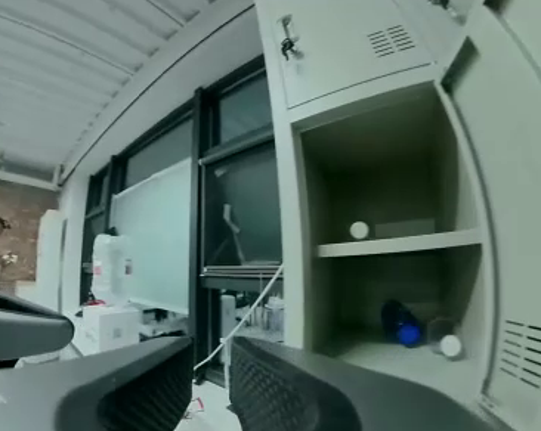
Input: Find the depth of pixel (x=45, y=256). Measure in feet. Round it.
Output: 7 feet
Input: Pixel (x=315, y=111) further away than pixel (x=404, y=136)? Return a boolean.
Output: false
Input: Pixel (x=90, y=188) is how far from the camera? Measure in feet. Round it.
Output: 9 feet
Input: How much more remote from the camera is pixel (x=45, y=132) than pixel (x=359, y=179)? Measure in feet. Round it.
Output: 4 feet
Input: What's the as-the-crow-flies distance from pixel (x=359, y=179) to pixel (x=90, y=188)? Measure in feet. Round it.
Output: 12 feet
Input: Depth reading at pixel (x=76, y=229)? Measure in feet. Round it.
Output: 8 feet
Input: Pixel (x=45, y=256) from pixel (x=404, y=136), distance? Measure in feet. Round it.
Output: 13 feet
Input: From pixel (x=76, y=229), how far is pixel (x=315, y=111)? Measure in feet. Round it.
Output: 12 feet
